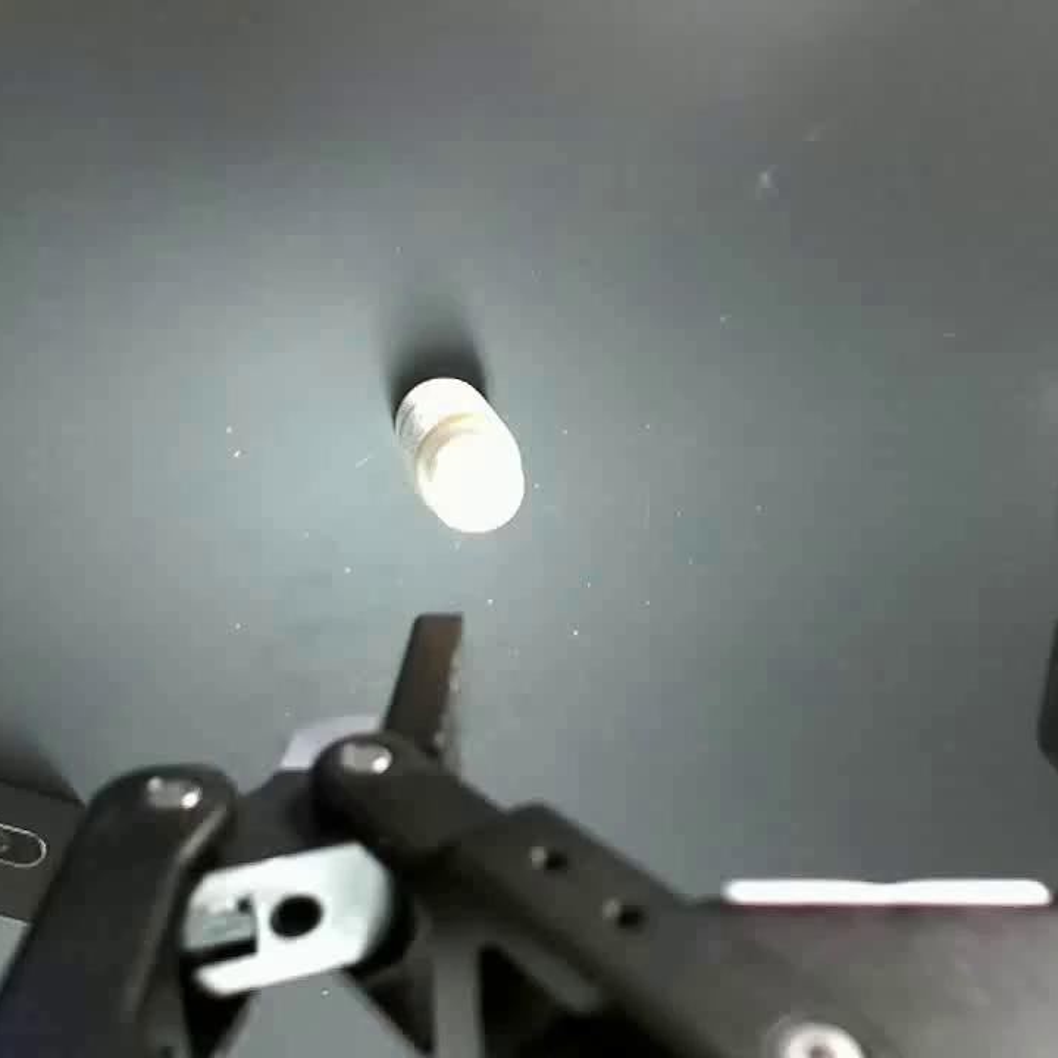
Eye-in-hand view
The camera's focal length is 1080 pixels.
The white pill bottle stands 11.6cm high.
